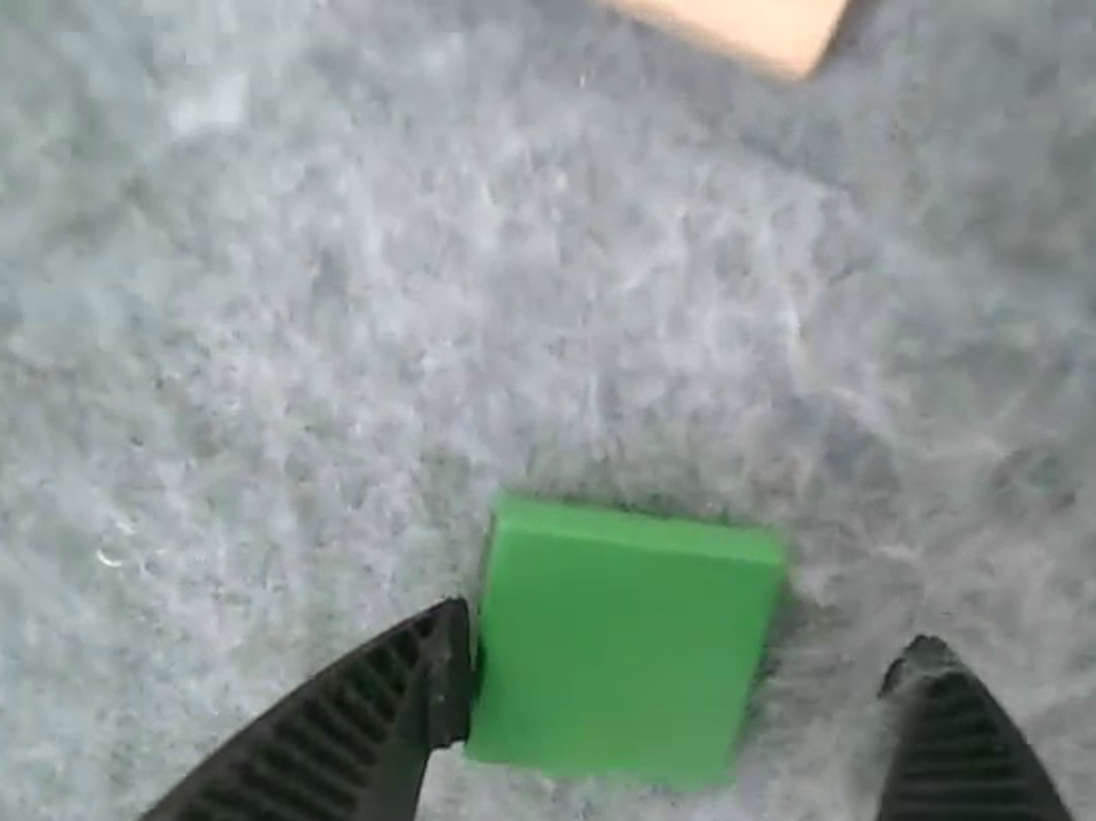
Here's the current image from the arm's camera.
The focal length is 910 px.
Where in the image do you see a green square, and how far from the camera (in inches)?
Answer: <621, 635>, 4 inches
